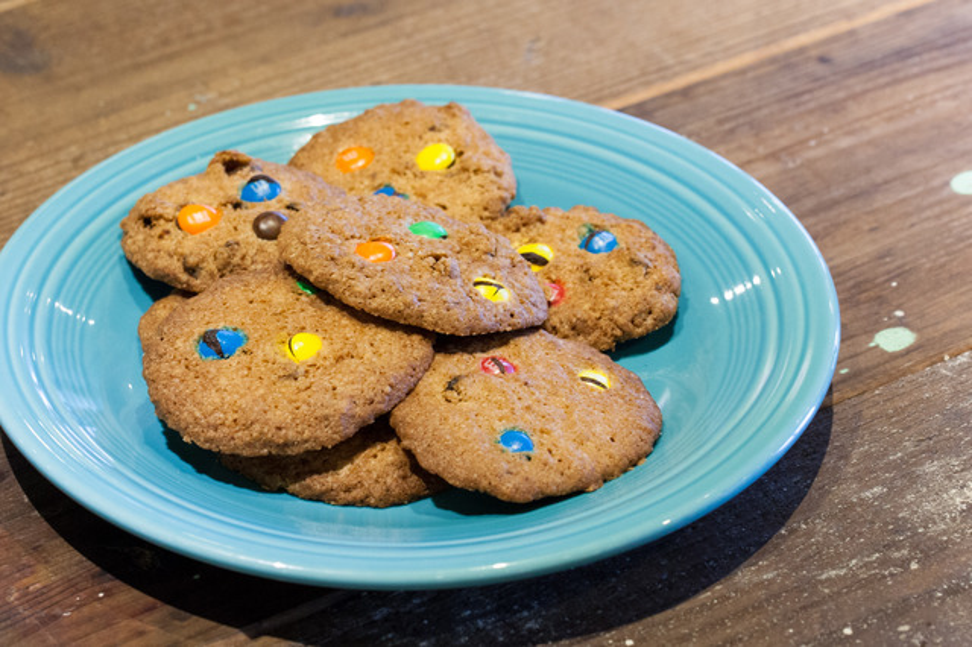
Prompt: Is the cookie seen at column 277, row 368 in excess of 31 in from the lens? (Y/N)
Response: N

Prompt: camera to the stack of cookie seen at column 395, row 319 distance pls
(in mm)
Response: 366 mm

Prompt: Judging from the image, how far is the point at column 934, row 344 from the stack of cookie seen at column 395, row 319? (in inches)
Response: 6.4 in

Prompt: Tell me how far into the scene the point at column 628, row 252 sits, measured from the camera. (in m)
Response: 0.411 m

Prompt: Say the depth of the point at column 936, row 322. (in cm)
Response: 43.3 cm

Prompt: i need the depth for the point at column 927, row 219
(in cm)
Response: 47.3 cm

